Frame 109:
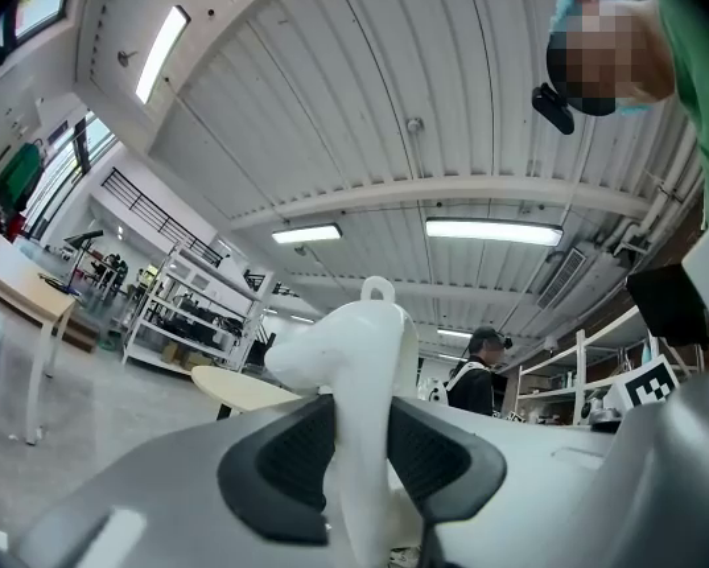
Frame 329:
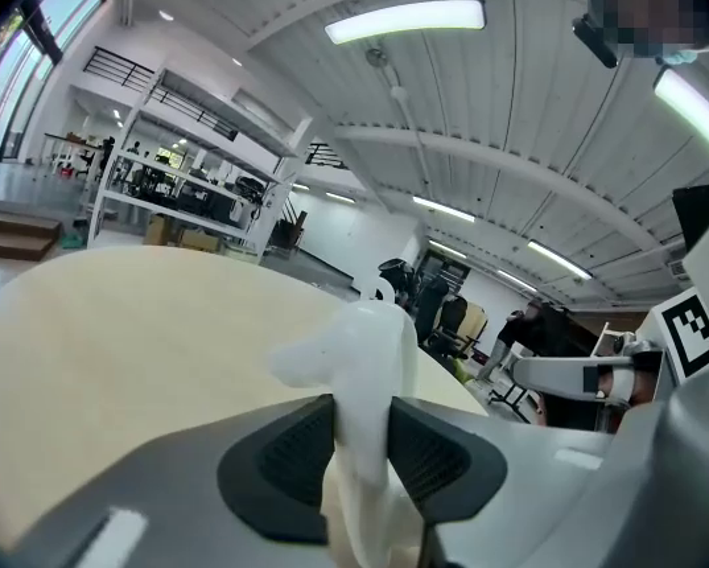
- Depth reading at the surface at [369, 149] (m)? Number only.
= 3.36
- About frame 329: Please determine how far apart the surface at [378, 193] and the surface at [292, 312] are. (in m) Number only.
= 4.94
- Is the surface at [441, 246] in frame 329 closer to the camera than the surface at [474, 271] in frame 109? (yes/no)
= No.
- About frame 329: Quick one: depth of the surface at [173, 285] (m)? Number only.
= 0.32
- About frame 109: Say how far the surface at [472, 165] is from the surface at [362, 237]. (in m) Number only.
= 1.69
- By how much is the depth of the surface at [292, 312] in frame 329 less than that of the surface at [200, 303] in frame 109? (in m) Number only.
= 5.94
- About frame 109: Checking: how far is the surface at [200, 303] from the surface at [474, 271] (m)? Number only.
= 8.59
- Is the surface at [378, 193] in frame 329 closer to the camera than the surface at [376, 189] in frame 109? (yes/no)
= No.
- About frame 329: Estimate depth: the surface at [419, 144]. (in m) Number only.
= 2.25
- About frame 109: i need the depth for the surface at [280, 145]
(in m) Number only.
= 1.81
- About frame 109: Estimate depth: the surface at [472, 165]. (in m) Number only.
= 1.43
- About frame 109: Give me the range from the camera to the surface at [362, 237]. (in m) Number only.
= 2.83
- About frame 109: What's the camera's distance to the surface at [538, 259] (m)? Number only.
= 1.92
